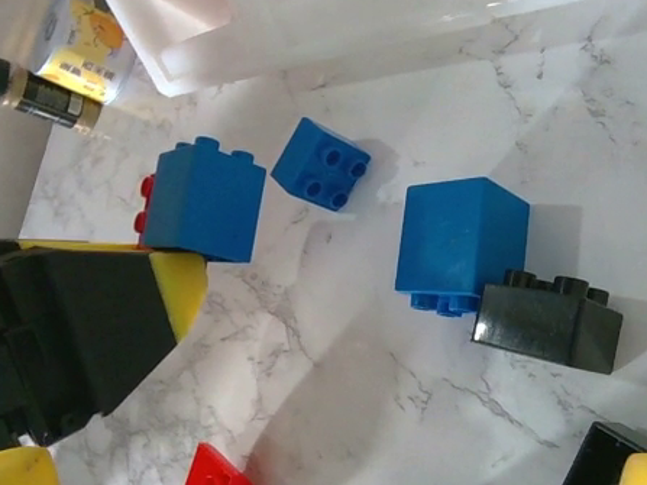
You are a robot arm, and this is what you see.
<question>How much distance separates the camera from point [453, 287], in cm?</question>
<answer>17.9 cm</answer>
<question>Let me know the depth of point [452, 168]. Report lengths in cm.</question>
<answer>23.1 cm</answer>
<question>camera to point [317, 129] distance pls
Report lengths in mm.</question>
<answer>248 mm</answer>
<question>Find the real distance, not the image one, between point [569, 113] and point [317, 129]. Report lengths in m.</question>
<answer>0.101 m</answer>
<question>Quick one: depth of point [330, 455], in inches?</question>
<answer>9.4 in</answer>
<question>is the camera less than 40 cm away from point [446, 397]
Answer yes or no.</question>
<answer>Yes</answer>
